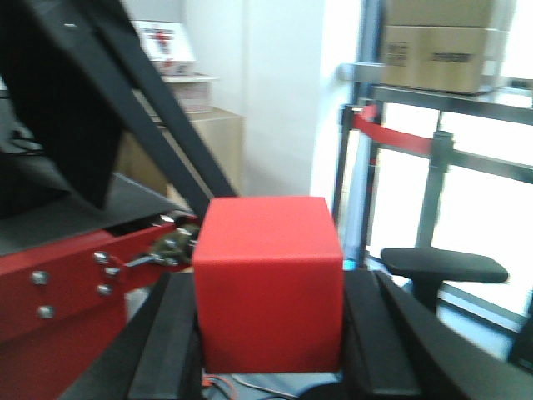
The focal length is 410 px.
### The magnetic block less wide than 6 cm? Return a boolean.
True

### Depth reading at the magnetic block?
9.1 cm

